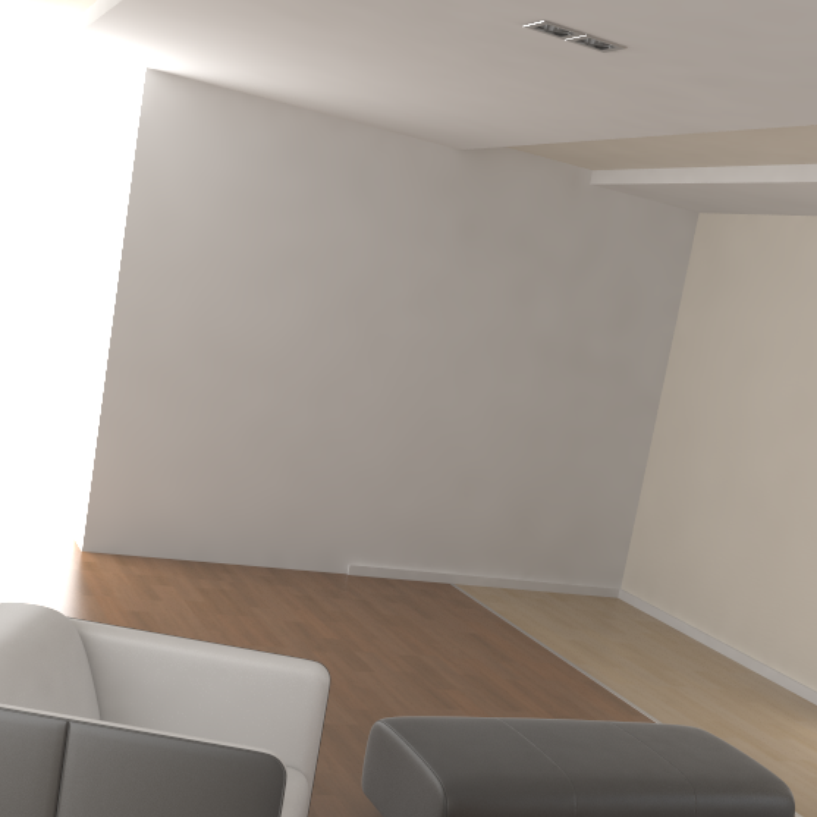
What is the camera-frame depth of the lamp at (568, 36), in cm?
395.8
